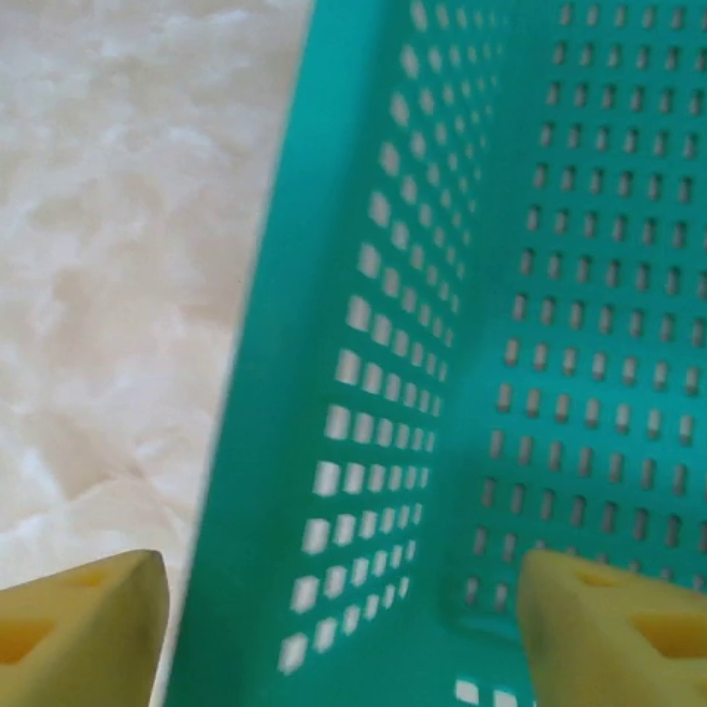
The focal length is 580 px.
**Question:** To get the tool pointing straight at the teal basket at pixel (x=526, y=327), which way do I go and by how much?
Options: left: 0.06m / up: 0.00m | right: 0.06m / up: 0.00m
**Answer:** right: 0.06m / up: 0.00m

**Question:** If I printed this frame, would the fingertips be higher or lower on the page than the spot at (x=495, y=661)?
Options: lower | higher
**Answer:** higher

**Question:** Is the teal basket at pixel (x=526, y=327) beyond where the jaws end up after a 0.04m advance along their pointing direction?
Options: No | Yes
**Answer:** Yes

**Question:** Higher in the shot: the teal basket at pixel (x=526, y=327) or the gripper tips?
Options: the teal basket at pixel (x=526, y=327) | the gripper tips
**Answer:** the teal basket at pixel (x=526, y=327)

